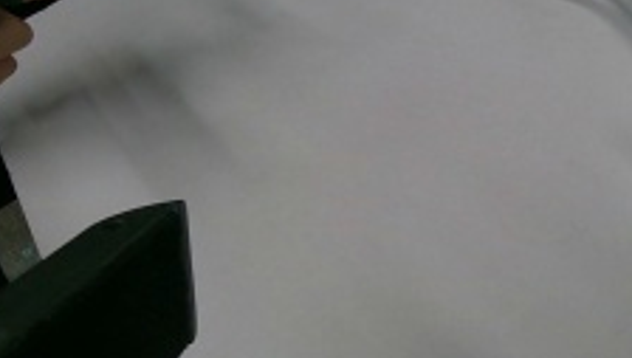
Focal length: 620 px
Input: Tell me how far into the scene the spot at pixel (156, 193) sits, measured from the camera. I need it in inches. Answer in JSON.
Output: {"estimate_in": 12.4}
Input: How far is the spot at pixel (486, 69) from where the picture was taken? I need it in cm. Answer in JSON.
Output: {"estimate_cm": 27.9}
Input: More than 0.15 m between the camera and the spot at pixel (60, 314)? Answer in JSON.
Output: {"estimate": false}
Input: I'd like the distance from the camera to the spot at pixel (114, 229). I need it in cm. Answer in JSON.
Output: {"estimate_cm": 8.8}
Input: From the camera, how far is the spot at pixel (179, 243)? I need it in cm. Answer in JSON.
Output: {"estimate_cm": 9.2}
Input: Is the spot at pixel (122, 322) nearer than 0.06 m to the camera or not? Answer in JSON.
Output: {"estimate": false}
